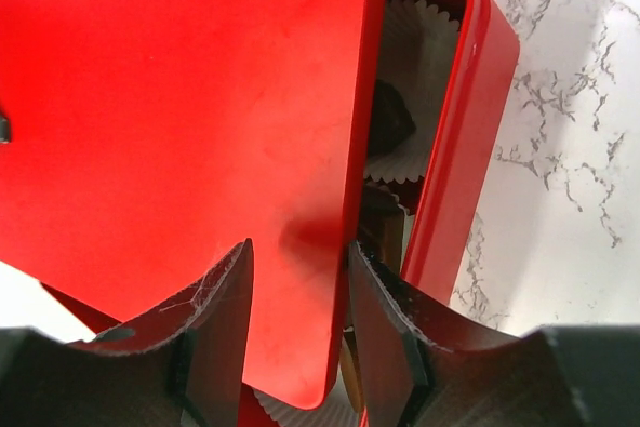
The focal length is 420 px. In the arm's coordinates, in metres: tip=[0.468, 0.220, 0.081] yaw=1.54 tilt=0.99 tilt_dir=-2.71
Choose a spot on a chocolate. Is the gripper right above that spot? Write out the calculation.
Chocolate: at (389, 119)
Where the gripper would land: (307, 252)
Error right in the picture: about 0.017 m
Error up in the picture: about 0.052 m
Picture right, in the arm's axes = (cos(yaw), sin(yaw)) = (cos(1.54), sin(1.54)) = (0.031, 1.000)
Picture up, in the arm's axes = (-sin(yaw), cos(yaw)) = (-1.000, 0.031)
Move = error right * picture right + error up * picture up = 0.017 * (0.031, 1.000) + 0.052 * (-1.000, 0.031) = (-0.051, 0.019) m
Goal = tip + move = (0.468, 0.220) + (-0.051, 0.019) = (0.417, 0.239) m
Distance to move = sqrt((-0.051)^2 + 0.019^2) = 0.054 m
Lined up (within 0.02 m)? 0.054 >= 0.02, so no
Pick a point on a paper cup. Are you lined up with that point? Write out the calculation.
Paper cup: at (415, 43)
Where the gripper would land: (307, 252)
Error right in the picture: about 0.023 m
Error up in the picture: about 0.085 m
Picture right, in the arm's axes = (cos(yaw), sin(yaw)) = (cos(1.54), sin(1.54)) = (0.031, 1.000)
Picture up, in the arm's axes = (-sin(yaw), cos(yaw)) = (-1.000, 0.031)
Move = error right * picture right + error up * picture up = 0.023 * (0.031, 1.000) + 0.085 * (-1.000, 0.031) = (-0.084, 0.026) m
Goal = tip + move = (0.468, 0.220) + (-0.084, 0.026) = (0.384, 0.246) m
Distance to move = sqrt((-0.084)^2 + 0.026^2) = 0.088 m
Lined up (within 0.02 m)? 0.088 >= 0.02, so no
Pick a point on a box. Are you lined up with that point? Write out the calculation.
Box: at (469, 151)
Where the gripper would land: (307, 252)
Error right in the picture: about 0.052 m
Error up in the picture: about 0.036 m
Picture right, in the arm's axes = (cos(yaw), sin(yaw)) = (cos(1.54), sin(1.54)) = (0.031, 1.000)
Picture up, in the arm's axes = (-sin(yaw), cos(yaw)) = (-1.000, 0.031)
Move = error right * picture right + error up * picture up = 0.052 * (0.031, 1.000) + 0.036 * (-1.000, 0.031) = (-0.034, 0.053) m
Goal = tip + move = (0.468, 0.220) + (-0.034, 0.053) = (0.434, 0.273) m
Distance to move = sqrt((-0.034)^2 + 0.053^2) = 0.063 m
Lined up (within 0.02 m)? 0.063 >= 0.02, so no
